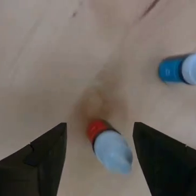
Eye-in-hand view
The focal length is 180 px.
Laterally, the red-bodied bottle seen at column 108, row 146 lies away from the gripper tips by 0.5 centimetres to the right.
